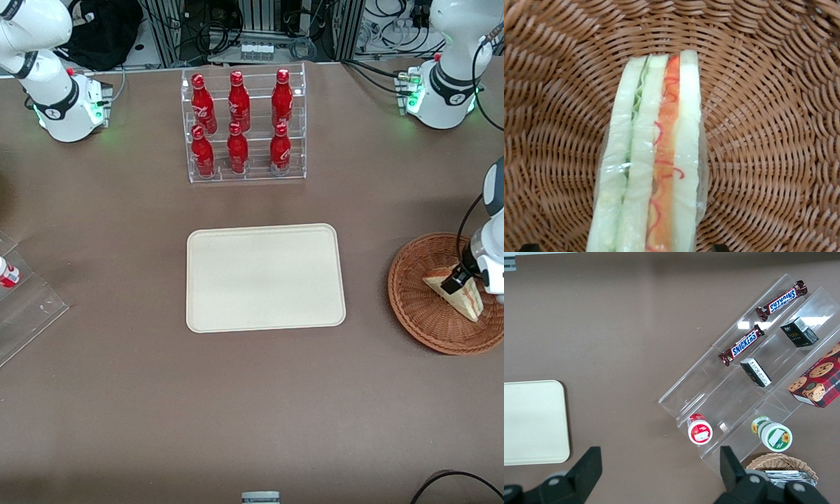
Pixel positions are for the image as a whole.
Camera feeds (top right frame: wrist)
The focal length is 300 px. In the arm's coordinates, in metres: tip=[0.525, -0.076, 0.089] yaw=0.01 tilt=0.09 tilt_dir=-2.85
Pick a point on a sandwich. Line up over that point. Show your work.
Sandwich: at (648, 173)
Going straight down, the gripper lands at: (628, 249)
Offset right in the picture: about 0.012 m
Offset up in the picture: about 0.045 m
Picture right, in the arm's axes = (cos(yaw), sin(yaw)) = (cos(0.01), sin(0.01)) = (1.000, 0.010)
Picture up, in the arm's axes = (-sin(yaw), cos(yaw)) = (-0.010, 1.000)
Move = offset right * picture right + offset up * picture up = 0.012 * (1.000, 0.010) + 0.045 * (-0.010, 1.000) = (0.012, 0.045) m
Goal = tip + move = (0.525, -0.076) + (0.012, 0.045) = (0.537, -0.031) m
Distance to move = sqrt(0.012^2 + 0.045^2) = 0.047 m
Lined up before the move (within 0.02 m)? 0.047 >= 0.02, so no
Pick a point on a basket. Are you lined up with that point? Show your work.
Basket: at (789, 157)
Going straight down, the gripper lands at: (628, 249)
Offset right in the picture: about 0.107 m
Offset up in the picture: about 0.037 m
Picture right, in the arm's axes = (cos(yaw), sin(yaw)) = (cos(0.01), sin(0.01)) = (1.000, 0.010)
Picture up, in the arm's axes = (-sin(yaw), cos(yaw)) = (-0.010, 1.000)
Move = offset right * picture right + offset up * picture up = 0.107 * (1.000, 0.010) + 0.037 * (-0.010, 1.000) = (0.107, 0.038) m
Goal = tip + move = (0.525, -0.076) + (0.107, 0.038) = (0.632, -0.038) m
Distance to move = sqrt(0.107^2 + 0.038^2) = 0.114 m
Lined up (within 0.02 m)? 0.114 >= 0.02, so no
